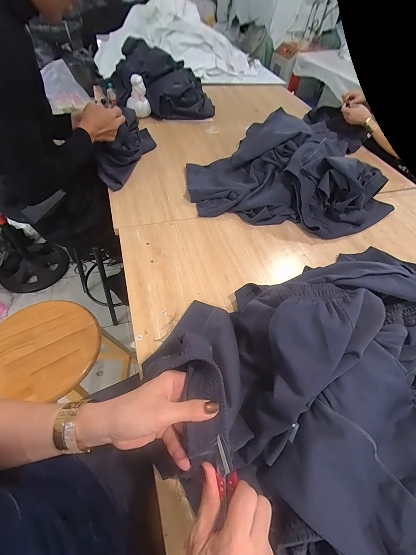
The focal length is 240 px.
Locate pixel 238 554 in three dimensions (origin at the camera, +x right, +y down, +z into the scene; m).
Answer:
(0.024, 0.220, 0.193)

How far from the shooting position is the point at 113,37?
5.533 feet

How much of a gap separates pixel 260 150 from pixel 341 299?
57.9 centimetres

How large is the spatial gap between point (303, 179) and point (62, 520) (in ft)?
2.687

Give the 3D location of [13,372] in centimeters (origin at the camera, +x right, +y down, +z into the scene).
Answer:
(-46.9, 22.9, 58.7)

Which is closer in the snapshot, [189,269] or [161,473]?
[161,473]

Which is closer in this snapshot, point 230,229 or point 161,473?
point 161,473

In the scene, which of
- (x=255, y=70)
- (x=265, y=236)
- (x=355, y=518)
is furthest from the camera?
(x=255, y=70)

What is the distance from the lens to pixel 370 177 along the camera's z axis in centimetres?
82.2

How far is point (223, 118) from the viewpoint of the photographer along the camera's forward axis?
1.155 m

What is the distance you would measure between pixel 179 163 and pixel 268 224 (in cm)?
43.5

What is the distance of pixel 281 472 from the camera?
1.087 feet

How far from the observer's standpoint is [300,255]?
697 mm

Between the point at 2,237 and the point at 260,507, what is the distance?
1.808 m

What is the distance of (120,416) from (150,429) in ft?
0.108

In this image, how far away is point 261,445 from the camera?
1.143ft

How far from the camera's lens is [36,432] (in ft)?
0.805

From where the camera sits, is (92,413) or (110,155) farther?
(110,155)

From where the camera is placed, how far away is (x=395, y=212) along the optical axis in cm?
84.7

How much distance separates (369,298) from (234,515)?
1.100ft

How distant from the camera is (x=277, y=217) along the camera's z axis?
2.500 ft

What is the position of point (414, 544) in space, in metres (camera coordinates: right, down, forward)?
(0.244, 0.315, 0.287)

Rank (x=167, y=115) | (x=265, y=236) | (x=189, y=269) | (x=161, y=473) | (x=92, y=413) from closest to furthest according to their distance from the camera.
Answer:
(x=92, y=413) < (x=161, y=473) < (x=189, y=269) < (x=265, y=236) < (x=167, y=115)
